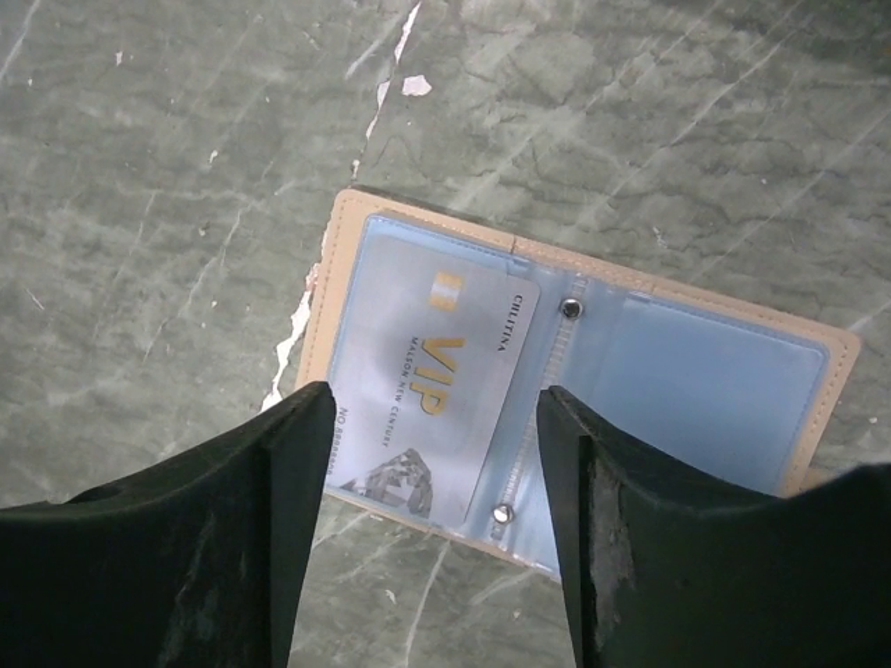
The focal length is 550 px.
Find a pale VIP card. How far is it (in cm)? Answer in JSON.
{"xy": [435, 326], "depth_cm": 16.9}
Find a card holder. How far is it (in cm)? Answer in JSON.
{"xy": [726, 382], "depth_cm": 15.7}
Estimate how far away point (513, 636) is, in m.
0.193
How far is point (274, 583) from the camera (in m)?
0.104
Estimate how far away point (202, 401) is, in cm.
20.2
